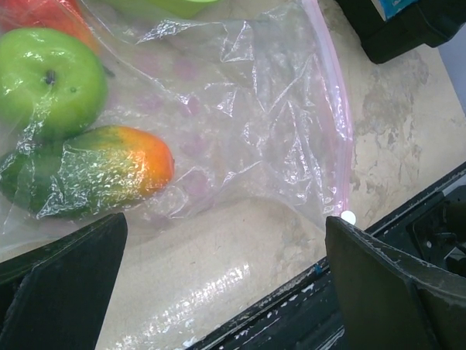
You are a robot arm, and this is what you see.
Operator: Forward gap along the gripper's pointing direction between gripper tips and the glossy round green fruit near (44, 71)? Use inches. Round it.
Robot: 4 in
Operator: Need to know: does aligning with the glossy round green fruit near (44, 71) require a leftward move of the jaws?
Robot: yep
